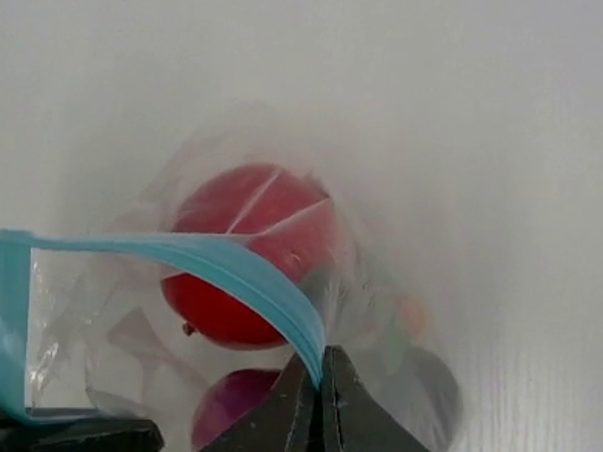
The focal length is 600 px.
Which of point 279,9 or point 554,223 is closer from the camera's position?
point 554,223

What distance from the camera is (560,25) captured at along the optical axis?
356 millimetres

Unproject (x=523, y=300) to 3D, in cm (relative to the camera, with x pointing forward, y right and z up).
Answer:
(31.5, 11.9, -4.0)

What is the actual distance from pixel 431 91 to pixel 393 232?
0.087 meters

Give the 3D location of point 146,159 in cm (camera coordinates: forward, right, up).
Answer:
(35.0, -8.7, 3.7)

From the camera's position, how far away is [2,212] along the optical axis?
347 mm

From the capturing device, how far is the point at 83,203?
1.133 ft

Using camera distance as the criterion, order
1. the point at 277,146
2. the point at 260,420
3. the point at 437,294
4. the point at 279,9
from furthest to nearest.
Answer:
the point at 279,9
the point at 277,146
the point at 437,294
the point at 260,420

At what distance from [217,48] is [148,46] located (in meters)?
0.041

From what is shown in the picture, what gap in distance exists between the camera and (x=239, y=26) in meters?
0.368

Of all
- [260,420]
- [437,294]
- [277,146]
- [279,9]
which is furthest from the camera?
[279,9]

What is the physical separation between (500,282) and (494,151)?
74mm

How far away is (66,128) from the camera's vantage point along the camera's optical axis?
1.175 feet

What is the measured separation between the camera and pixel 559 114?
0.341m

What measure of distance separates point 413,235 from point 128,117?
6.92 inches

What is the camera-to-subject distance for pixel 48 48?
37.2 centimetres

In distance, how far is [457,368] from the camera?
30.8cm

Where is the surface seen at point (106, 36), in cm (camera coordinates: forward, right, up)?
(37.2, -11.4, 11.2)

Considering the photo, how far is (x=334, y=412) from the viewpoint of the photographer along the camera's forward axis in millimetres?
98

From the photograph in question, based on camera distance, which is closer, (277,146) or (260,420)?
(260,420)

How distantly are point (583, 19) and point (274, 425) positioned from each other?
1.147 feet

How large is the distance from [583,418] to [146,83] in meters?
0.305

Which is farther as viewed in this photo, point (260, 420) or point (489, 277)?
point (489, 277)
